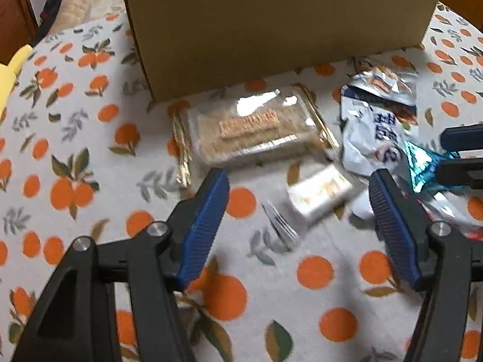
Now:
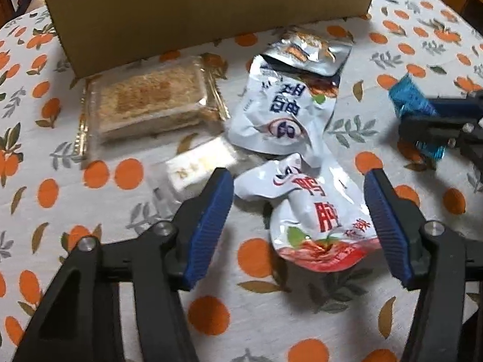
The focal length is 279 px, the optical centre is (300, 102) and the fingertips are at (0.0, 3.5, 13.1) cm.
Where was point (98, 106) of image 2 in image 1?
[198, 135]
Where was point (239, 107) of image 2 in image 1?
[344, 136]
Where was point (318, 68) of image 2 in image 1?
[401, 98]
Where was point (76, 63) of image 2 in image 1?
[155, 88]
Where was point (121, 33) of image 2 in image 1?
[209, 60]
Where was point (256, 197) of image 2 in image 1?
[373, 215]
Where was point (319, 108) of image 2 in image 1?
[407, 135]
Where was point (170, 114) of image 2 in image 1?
[282, 143]
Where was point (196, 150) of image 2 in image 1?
[315, 177]
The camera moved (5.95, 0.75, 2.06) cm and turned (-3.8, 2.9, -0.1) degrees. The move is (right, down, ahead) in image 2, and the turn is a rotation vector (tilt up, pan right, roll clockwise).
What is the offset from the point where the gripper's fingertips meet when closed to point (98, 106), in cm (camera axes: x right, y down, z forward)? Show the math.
Same point in image 1: (198, 135)
Lens distortion: too large to triangulate
Depth by eye ≈ 14.8 cm
Right of the camera ≈ -13.3 cm
Down from the camera ≈ 0.3 cm
Offset = (right, down, depth) - fingertips = (-13.3, 0.3, 14.8) - (0.0, 3.5, 13.1) = (-13.3, -3.2, 1.7) cm
Between the fingers? no
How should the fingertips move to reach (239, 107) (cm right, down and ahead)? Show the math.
Same point in image 1: (344, 136)
Lens distortion: small
Without the rotation = (344, 136) rotated by (3.8, -2.9, 0.1) degrees = (329, 117)
Parallax in x = 329 - 239 = 90 px
Pixels from centre = 329 - 300 = 29 px
Depth = (focal length * move right - pixels from centre * move ahead) / parallax = (279 * 5.95 - 29 * 2.06) / 90 = (1660.05 - 59.74) / 90 = 1600.31 / 90 = 17.8 cm
Right of the camera = (x - centre x) * depth / focal length = (239 - 300) * 17.8 / 279 = -3.9 cm
Down from the camera = (y - centre y) * depth / focal length = (107 - 102) * 17.8 / 279 = 0.3 cm
Offset = (right, down, depth) - fingertips = (-3.9, 0.3, 17.8) - (0.0, 3.5, 13.1) = (-3.9, -3.2, 4.7) cm
Between the fingers? no
